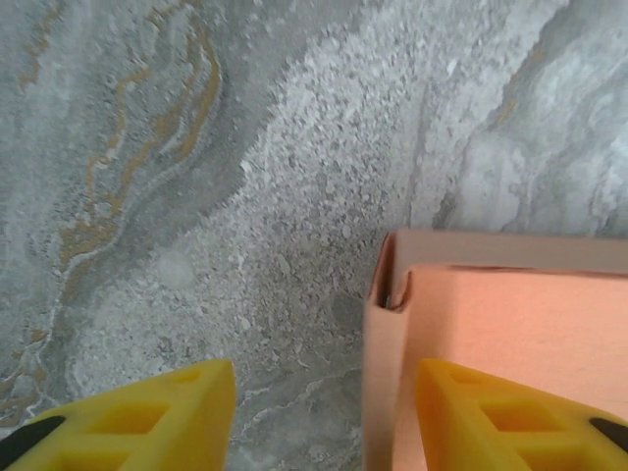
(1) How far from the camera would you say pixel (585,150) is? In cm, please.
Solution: About 9.2 centimetres.
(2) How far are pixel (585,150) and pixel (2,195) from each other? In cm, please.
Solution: About 16.9 centimetres.
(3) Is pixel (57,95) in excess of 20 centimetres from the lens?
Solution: No.
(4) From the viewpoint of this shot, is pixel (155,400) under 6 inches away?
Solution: Yes.
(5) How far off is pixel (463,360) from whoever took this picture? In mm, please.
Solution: About 105 millimetres.
